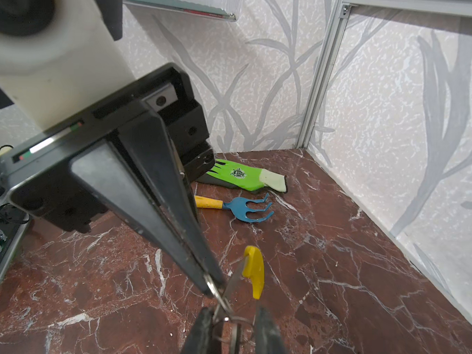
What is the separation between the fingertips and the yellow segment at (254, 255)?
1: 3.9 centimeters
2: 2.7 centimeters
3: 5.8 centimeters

3

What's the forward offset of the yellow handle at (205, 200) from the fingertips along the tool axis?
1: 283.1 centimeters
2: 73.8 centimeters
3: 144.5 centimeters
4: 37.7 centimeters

4

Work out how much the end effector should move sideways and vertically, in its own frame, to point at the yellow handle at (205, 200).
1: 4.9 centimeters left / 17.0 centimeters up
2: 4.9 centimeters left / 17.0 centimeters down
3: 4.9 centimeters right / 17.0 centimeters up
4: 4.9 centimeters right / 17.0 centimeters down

2

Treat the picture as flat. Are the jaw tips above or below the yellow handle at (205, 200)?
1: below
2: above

1

